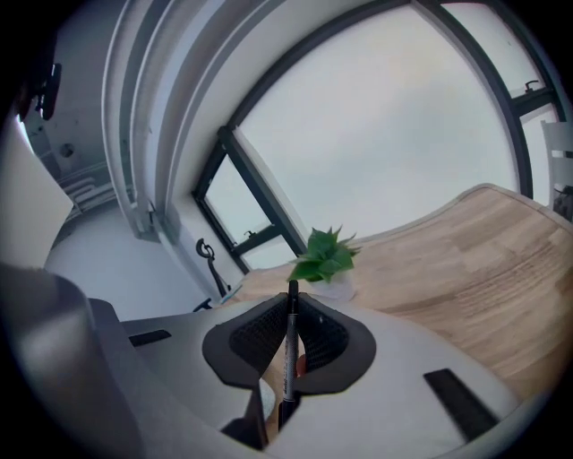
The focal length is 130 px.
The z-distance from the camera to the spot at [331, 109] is 585 millimeters.
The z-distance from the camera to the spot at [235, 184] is 1104 millimeters.
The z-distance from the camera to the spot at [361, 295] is 268 millimeters.
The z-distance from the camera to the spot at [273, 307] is 88 millimeters.
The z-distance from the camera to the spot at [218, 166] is 1073 millimeters.
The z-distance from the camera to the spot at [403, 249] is 294 millimeters.
